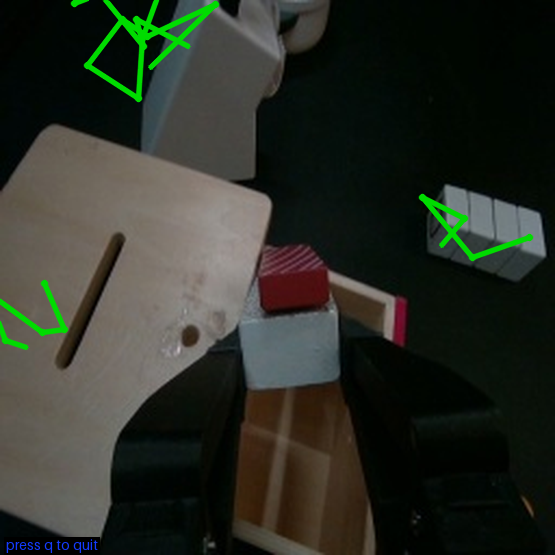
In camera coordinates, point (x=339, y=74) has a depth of 42.2 centimeters.
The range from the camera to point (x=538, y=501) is 26.2 centimeters.
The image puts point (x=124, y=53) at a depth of 40.5 centimeters.
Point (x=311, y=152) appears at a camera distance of 37.2 centimeters.
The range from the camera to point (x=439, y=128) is 40.1 centimeters.
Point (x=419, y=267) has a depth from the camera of 33.0 centimeters.
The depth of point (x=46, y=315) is 17.5 centimeters.
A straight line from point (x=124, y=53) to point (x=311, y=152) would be 24.5 centimeters long.
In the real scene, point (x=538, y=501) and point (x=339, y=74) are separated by 38.1 centimeters, point to point.
